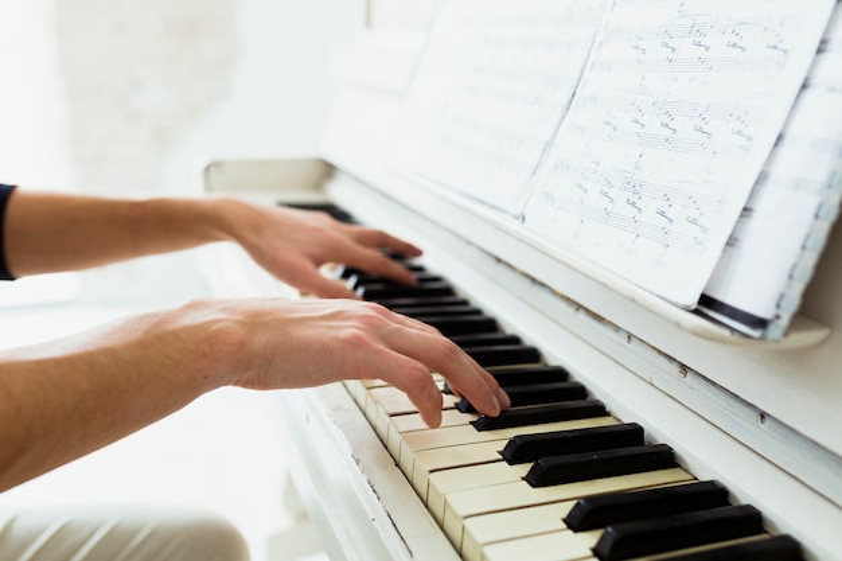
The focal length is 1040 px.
**Question:** What is the true 3D distance from the black piano key at (644, 505) to the piano key at (542, 495) in centimeters? Number only.
**Answer:** 5.2

**Question:** Distance of the point at (733, 472) relative to the point at (0, 199) in centimeters? Number only.
**Answer:** 56.8

**Question:** Can you tell if the point at (733, 472) is more than 31 centimetres away from the camera?
**Answer:** Yes.

**Question:** How far into the scene is the black piano key at (644, 505), counting from the camera in centimeters? Number only.
**Answer:** 51.9

**Question:** Work out how far the piano key at (542, 495) is from the camera's viewpoint. (Unit: centimeters) Number only.
**Answer:** 53.4

